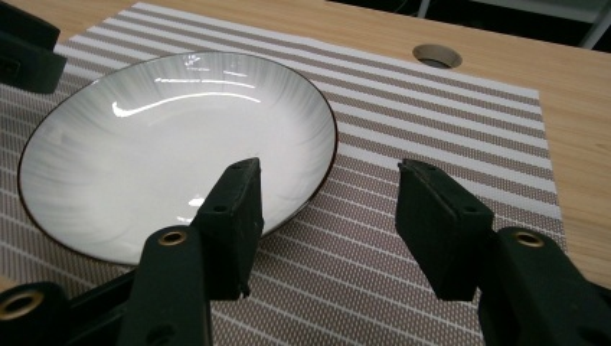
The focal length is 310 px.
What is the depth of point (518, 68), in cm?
31.0
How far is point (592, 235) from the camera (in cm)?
18.7
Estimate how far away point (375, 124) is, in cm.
24.6
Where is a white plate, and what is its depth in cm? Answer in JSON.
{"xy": [133, 147], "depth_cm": 21.3}
